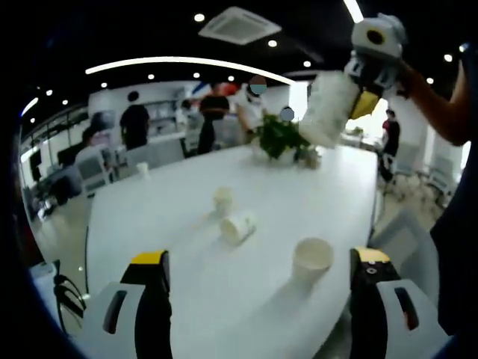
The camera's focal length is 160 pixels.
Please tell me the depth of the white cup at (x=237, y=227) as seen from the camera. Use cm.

46.0

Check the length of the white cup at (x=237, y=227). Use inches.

4.7

